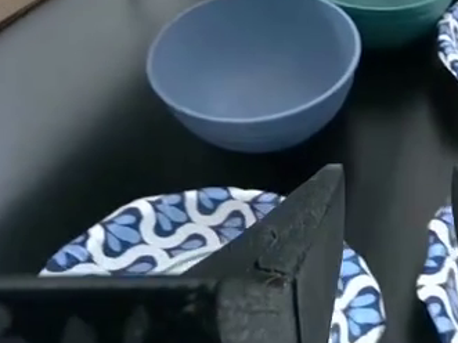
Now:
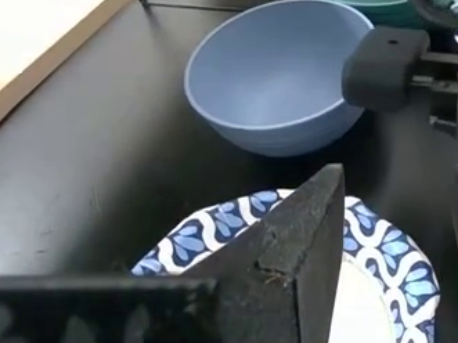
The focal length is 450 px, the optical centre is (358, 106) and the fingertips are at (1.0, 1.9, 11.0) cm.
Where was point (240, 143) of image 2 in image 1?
[199, 133]
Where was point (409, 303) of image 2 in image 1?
[350, 330]
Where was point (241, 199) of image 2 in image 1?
[188, 193]
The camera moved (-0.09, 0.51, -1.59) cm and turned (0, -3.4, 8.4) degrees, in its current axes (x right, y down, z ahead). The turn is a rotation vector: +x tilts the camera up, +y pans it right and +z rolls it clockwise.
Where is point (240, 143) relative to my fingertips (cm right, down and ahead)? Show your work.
Same point in image 1: (199, 133)
Lens distortion: small
Without the rotation = (199, 133) rotated by (0, 3.4, -8.4) degrees = (234, 153)
Parallax in y = 153 - 143 = 10 px
Pixels from centre = 153 - 106 = 47 px
Depth = (focal length · move down - pixels from centre · move ahead) / parallax = (450 · 0.51 - 47 · (-1.59)) / 10 = (229.5 - (-74.73)) / 10 = 304.23 / 10 = 30.4 cm
Right of the camera = (x - centre x) · depth / focal length = (240 - 358) · 30.4 / 450 = -8.0 cm
Down from the camera = (y - centre y) · depth / focal length = (143 - 106) · 30.4 / 450 = 2.5 cm
Offset = (right, down, depth) - fingertips = (-8.0, 2.5, 30.4) - (1.0, 1.9, 11.0) = (-9.0, 0.6, 19.4) cm
Would closing now pinch that exact spot? no
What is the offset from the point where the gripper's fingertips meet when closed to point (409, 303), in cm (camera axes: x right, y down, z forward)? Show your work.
Same point in image 1: (350, 330)
Lens distortion: small
Without the rotation = (350, 330) rotated by (0, 3.4, -8.4) degrees = (410, 327)
Parallax in y = 327 - 303 = 24 px
Pixels from centre = 327 - 106 = 221 px
Depth = (focal length · move down - pixels from centre · move ahead) / parallax = (450 · 0.51 - 221 · (-1.59)) / 24 = (229.5 - (-351.39)) / 24 = 580.89 / 24 = 24.2 cm
Right of the camera = (x - centre x) · depth / focal length = (409 - 358) · 24.2 / 450 = 2.7 cm
Down from the camera = (y - centre y) · depth / focal length = (303 - 106) · 24.2 / 450 = 10.6 cm
Offset = (right, down, depth) - fingertips = (2.7, 10.6, 24.2) - (1.0, 1.9, 11.0) = (1.7, 8.7, 13.2) cm
Would closing now pinch that exact spot? no
